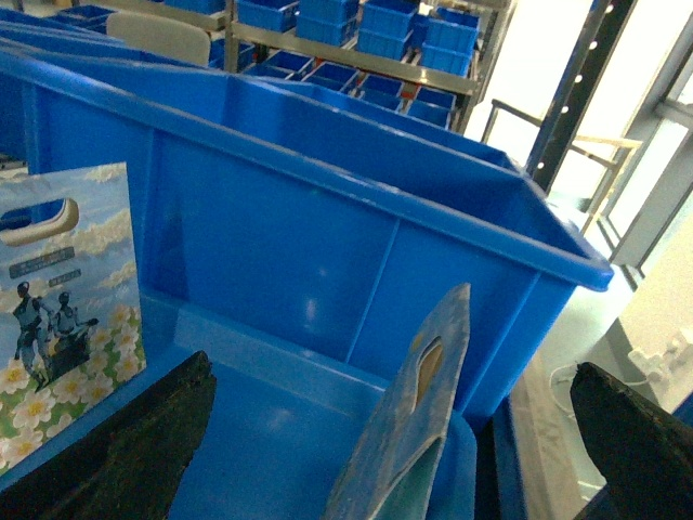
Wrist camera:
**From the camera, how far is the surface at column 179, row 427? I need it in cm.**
About 8.2 cm

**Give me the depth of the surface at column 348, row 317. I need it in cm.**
About 32.8 cm

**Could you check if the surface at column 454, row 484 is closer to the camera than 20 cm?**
No

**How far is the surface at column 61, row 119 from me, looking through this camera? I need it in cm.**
About 32.0 cm

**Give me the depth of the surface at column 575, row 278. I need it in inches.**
About 10.9 in

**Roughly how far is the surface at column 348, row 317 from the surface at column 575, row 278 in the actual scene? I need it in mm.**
About 158 mm

